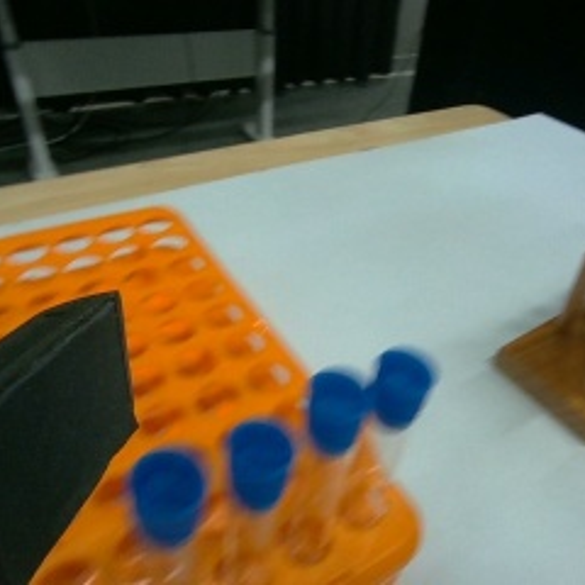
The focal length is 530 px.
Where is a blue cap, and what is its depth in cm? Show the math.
Pixel: (262, 449)
Endpoints: (262, 420), (262, 510)
Size in pixels = 510 − 420 = 90 px
True size ≈ 2.0 cm
Distance = focal length × true size ÷ size in pixels = 530 × 2.0 ÷ 90 = 11.8 cm
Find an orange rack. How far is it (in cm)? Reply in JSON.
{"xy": [218, 374], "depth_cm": 22.3}
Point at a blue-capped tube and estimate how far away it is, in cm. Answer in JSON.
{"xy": [337, 408], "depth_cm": 12.6}
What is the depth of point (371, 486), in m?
0.165
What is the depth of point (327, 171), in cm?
48.7
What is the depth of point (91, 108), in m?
2.001
